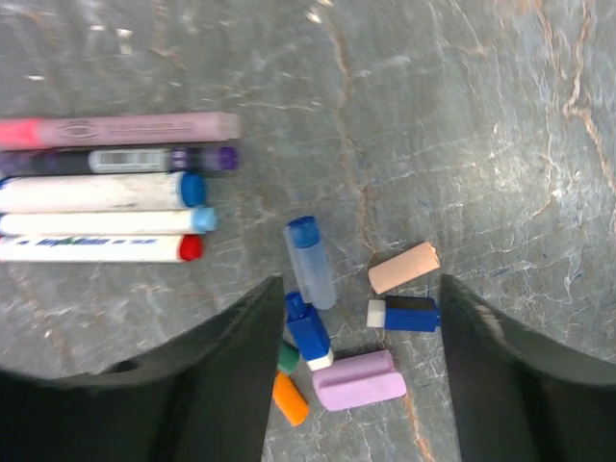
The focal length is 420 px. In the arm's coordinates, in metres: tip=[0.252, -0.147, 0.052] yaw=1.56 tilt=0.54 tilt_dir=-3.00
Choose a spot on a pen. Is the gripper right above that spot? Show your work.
Pen: at (148, 192)
Going straight down, the gripper lands at: (369, 243)
Error right in the image ≈ -0.087 m
Error up in the image ≈ 0.028 m
Image right, in the arm's axes = (cos(yaw), sin(yaw)) = (cos(1.56), sin(1.56)) = (0.011, 1.000)
Image up, in the arm's axes = (-sin(yaw), cos(yaw)) = (-1.000, 0.011)
Move = error right * image right + error up * image up = -0.087 * (0.011, 1.000) + 0.028 * (-1.000, 0.011) = (-0.029, -0.087) m
Target = tip + move = (0.252, -0.147) + (-0.029, -0.087) = (0.223, -0.234) m
Distance to move = sqrt((-0.029)^2 + (-0.087)^2) = 0.092 m
Lined up (within 0.02 m)? 0.092 >= 0.02, so no
